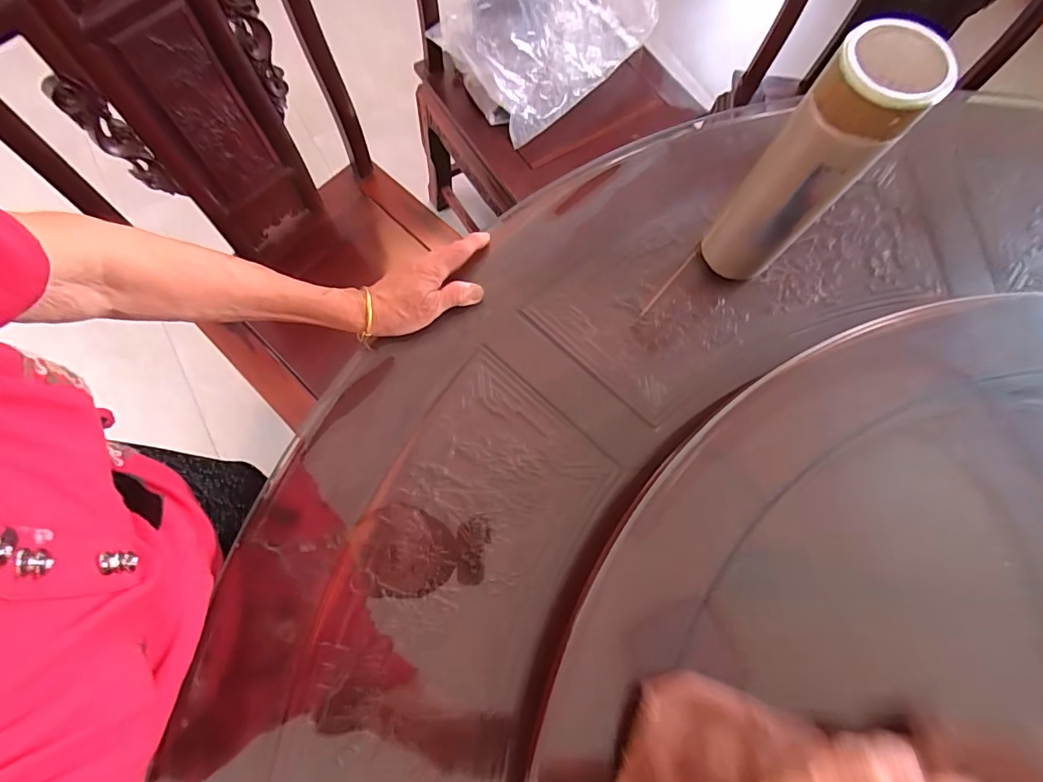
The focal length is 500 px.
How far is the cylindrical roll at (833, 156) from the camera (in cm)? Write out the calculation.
Endpoints: (701, 257), (936, 33)
Real span ~ 27.4 cm
Apparent span = sqrt((936 - 701)**2 + (257 - 33)**2) = 325 px
Distance from the camera = focal length * real span / apparent span = 500 * 27.4 / 325 = 42.2 cm
